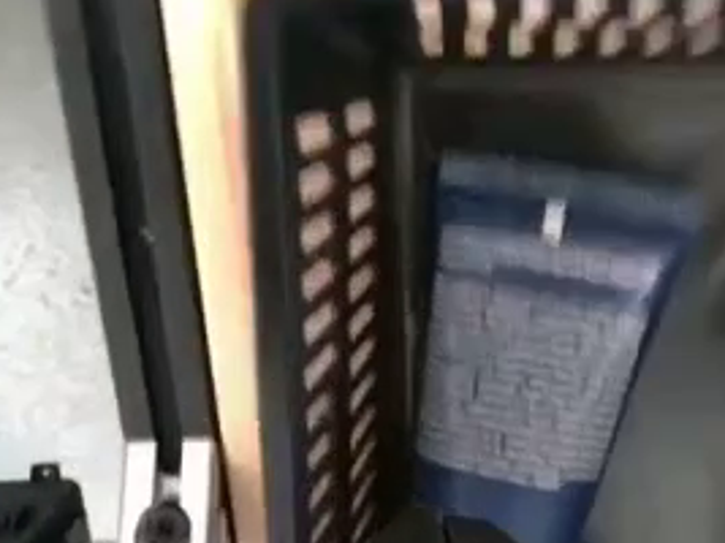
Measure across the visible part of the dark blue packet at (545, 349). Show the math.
Real span ~ 3.8 cm
Opposite edges: (429, 305), (629, 382)
Span in the image = sqrt((629 - 429)**2 + (382 - 305)**2) = 214 px
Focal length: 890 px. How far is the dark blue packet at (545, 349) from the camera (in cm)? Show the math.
Distance = focal length * real span / span in the image = 890 * 3.8 / 214 = 15.8 cm
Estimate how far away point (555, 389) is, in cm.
15.4
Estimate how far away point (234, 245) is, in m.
0.167
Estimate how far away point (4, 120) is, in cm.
97.8
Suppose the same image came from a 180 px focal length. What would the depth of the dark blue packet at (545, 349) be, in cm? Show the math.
Distance = focal length * real span / span in the image = 180 * 3.8 / 214 = 3.2 cm
